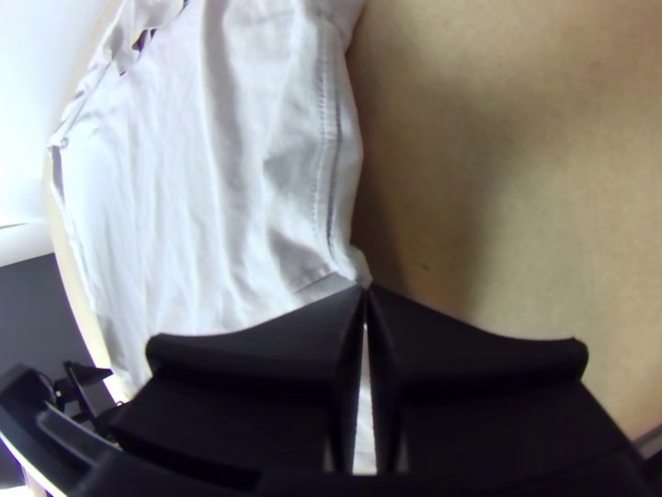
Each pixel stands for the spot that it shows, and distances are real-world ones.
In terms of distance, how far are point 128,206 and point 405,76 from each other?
29.9cm

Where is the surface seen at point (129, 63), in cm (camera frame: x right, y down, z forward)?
(-22.6, -18.7, 24.5)

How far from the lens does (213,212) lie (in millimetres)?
215

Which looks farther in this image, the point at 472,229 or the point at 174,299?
the point at 174,299

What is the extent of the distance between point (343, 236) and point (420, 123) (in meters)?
0.064

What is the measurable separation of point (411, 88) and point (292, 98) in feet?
0.192

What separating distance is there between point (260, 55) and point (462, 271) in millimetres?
170

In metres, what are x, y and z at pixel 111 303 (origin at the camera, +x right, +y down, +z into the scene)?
(-0.334, 0.093, 0.391)

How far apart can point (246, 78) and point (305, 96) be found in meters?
0.064

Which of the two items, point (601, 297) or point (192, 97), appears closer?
point (601, 297)

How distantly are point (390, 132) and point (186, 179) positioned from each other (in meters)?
0.163

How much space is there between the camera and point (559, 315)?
0.124 meters

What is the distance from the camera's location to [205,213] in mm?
220

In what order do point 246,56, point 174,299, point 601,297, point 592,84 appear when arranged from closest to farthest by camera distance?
point 592,84 → point 601,297 → point 246,56 → point 174,299

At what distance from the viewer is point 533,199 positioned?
0.389 ft

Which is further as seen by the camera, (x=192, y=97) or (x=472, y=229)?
(x=192, y=97)

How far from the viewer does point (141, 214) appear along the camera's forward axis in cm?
27.3

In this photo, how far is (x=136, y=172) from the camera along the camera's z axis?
0.865ft

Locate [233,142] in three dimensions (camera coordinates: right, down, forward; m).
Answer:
(-0.064, -0.067, 0.191)

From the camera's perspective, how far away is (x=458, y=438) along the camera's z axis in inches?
1.28

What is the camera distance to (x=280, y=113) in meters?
0.151

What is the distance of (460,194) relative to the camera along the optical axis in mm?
135

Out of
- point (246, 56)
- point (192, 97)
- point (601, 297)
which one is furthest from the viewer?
point (192, 97)
